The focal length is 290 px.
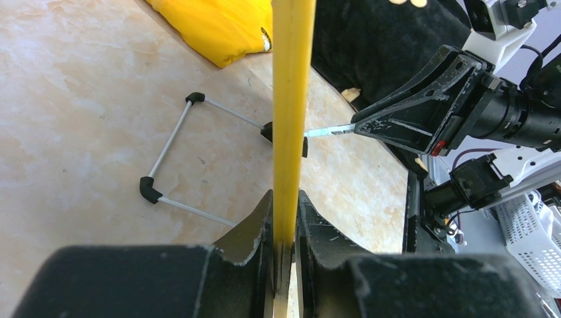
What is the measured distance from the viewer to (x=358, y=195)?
0.463 meters

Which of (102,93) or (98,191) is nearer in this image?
(98,191)

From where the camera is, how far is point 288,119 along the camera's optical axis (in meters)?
0.065

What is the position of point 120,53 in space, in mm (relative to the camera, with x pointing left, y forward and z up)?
(184, 316, 117)

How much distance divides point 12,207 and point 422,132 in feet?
1.125

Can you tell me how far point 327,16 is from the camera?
1.884ft

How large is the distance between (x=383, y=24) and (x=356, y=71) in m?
0.103

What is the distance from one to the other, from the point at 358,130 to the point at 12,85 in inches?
12.14

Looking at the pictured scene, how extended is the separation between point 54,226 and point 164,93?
0.585 ft

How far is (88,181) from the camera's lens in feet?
0.740

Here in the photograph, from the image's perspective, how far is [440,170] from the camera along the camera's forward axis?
771mm

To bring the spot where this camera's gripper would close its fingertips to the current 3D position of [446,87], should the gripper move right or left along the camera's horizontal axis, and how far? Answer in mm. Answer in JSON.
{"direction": "right", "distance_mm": 148}

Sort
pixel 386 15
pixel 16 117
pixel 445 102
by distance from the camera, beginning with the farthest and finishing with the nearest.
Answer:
pixel 386 15 > pixel 445 102 > pixel 16 117

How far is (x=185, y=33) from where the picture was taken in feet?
1.302

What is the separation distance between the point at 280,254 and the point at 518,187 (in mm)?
596

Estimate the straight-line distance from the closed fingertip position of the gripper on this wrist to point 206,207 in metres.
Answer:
0.155

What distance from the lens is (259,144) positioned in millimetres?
381

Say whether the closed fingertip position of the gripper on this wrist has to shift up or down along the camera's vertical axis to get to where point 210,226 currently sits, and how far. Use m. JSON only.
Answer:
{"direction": "down", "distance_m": 0.045}

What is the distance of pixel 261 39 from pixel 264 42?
0.010m

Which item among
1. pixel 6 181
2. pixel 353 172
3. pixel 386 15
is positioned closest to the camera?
pixel 6 181

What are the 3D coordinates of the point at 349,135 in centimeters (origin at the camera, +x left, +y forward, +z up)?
(-12.7, 56.4, 4.6)

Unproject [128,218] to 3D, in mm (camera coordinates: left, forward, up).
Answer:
(127, 229, -48)

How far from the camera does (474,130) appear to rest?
0.290m

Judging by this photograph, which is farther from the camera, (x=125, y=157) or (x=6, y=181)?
(x=125, y=157)

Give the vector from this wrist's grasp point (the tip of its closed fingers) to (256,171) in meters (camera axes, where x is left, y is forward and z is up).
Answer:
(0.035, 0.200, 0.004)

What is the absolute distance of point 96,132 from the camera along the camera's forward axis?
251 mm
